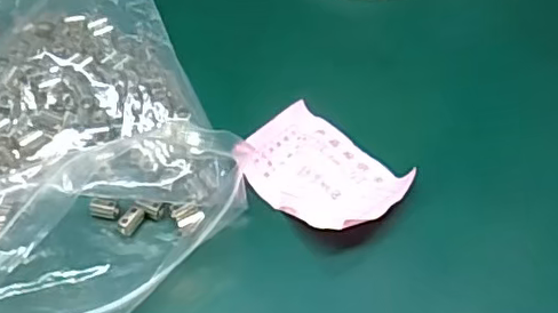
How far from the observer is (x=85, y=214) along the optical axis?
0.35m

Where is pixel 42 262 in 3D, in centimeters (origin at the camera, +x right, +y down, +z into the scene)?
(-12.1, 5.5, 33.4)

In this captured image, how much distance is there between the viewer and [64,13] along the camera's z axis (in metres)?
0.45

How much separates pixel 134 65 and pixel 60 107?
57 mm

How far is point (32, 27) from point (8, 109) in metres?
0.08

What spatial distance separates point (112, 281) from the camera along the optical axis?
331 millimetres

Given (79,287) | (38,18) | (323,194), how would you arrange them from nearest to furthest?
(79,287)
(323,194)
(38,18)

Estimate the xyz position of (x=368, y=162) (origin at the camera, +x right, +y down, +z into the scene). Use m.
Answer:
(0.049, 0.003, 0.381)

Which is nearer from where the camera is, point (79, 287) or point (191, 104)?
point (79, 287)

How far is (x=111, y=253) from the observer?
1.123 ft

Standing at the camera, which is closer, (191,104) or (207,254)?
(207,254)

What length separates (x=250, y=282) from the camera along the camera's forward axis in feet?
1.13

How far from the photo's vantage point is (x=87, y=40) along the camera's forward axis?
1.405 feet

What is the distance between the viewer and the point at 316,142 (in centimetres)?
38.8

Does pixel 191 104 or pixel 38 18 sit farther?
pixel 38 18

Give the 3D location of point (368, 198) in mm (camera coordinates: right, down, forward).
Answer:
(46, 21, 355)

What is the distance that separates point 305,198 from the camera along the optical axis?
359 mm

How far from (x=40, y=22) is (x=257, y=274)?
234 mm

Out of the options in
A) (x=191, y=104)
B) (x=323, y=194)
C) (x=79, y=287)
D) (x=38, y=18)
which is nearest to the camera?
(x=79, y=287)

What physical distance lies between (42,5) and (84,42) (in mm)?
52

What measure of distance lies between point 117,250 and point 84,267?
0.75 inches

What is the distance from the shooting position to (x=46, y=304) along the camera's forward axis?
1.049 feet
